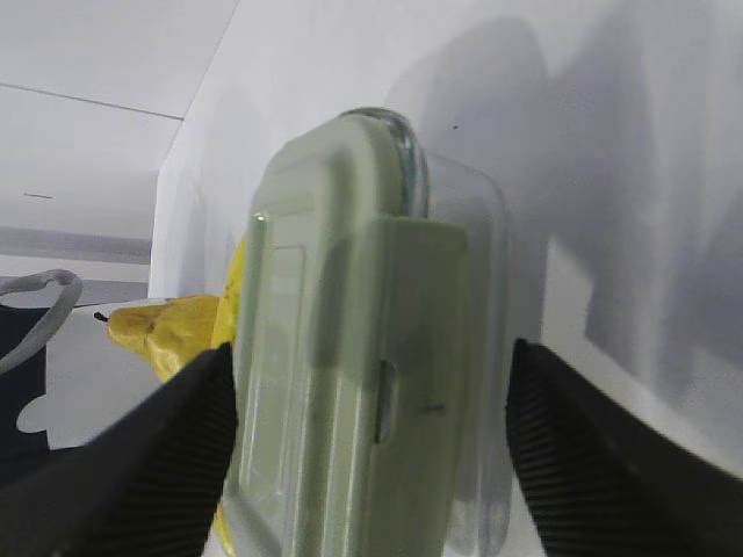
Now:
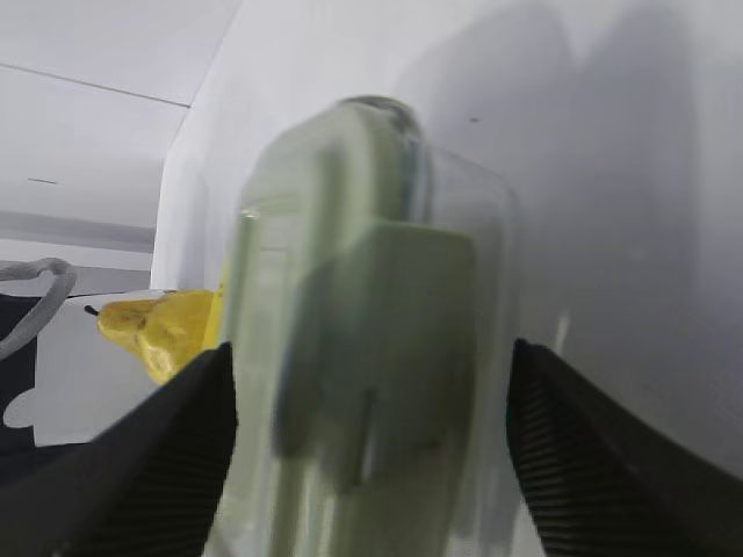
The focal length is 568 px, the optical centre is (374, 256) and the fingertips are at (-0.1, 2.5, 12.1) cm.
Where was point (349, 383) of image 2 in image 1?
[366, 356]
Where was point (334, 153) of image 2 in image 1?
[340, 159]
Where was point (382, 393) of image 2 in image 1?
[394, 365]
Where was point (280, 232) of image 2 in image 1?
[292, 231]
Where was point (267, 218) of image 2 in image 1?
[279, 219]
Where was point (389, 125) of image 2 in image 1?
[388, 133]
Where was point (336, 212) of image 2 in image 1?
[346, 211]
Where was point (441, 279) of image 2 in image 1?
[439, 265]
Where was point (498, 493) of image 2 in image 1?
[495, 465]
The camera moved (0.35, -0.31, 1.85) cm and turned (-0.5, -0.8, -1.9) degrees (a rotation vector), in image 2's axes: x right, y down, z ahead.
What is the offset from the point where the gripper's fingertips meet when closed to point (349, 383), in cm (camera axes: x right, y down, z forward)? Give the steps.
Same point in image 1: (366, 356)
Lens distortion: small
Without the rotation = (366, 356) rotated by (0.5, 0.8, 1.9) degrees = (371, 351)
Disparity in y = 351 - 383 = -32 px
Pixels from centre = 351 - 256 = 95 px
Depth = (focal length × move down - pixels from centre × move ahead) / disparity = (568 × (-0.31) - 95 × 1.85) / (-32) = (-176.08 - 175.75) / (-32) = -351.83 / (-32) = 11.0 cm
Right of the camera = (x - centre x) × depth / focal length = (349 - 374) × 11.0 / 568 = -0.5 cm
Down from the camera = (y - centre y) × depth / focal length = (383 - 256) × 11.0 / 568 = 2.5 cm
Offset = (right, down, depth) - fingertips = (-0.5, 2.5, 11.0) - (-0.1, 2.5, 12.1) = (-0.4, 0.0, -1.1) cm
Would closing now pinch that exact spot? yes
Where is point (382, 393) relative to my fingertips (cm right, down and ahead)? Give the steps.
Same point in image 1: (394, 365)
Lens distortion: small
Without the rotation = (394, 365) rotated by (0.5, 0.8, 1.9) degrees = (398, 361)
Disparity in y = 361 - 393 = -32 px
Pixels from centre = 361 - 256 = 105 px
Depth = (focal length × move down - pixels from centre × move ahead) / disparity = (568 × (-0.31) - 105 × 1.85) / (-32) = (-176.08 - 194.25) / (-32) = -370.33 / (-32) = 11.6 cm
Right of the camera = (x - centre x) × depth / focal length = (382 - 374) × 11.6 / 568 = 0.2 cm
Down from the camera = (y - centre y) × depth / focal length = (393 - 256) × 11.6 / 568 = 2.8 cm
Offset = (right, down, depth) - fingertips = (0.2, 2.8, 11.6) - (-0.1, 2.5, 12.1) = (0.3, 0.3, -0.5) cm
Would closing now pinch that exact spot? yes
